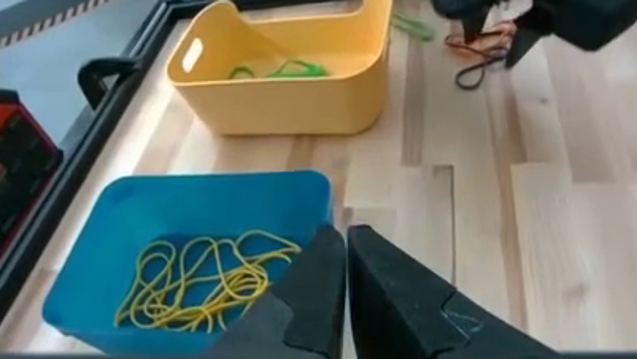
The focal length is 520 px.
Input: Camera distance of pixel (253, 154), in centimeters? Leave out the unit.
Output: 48.8
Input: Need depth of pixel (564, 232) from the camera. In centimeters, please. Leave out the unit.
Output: 37.0
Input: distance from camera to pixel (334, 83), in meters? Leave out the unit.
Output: 0.413
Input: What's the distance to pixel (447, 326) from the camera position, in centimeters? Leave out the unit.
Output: 6.6
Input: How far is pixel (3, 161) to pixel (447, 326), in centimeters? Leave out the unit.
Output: 181.7
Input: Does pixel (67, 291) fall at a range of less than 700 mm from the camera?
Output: yep
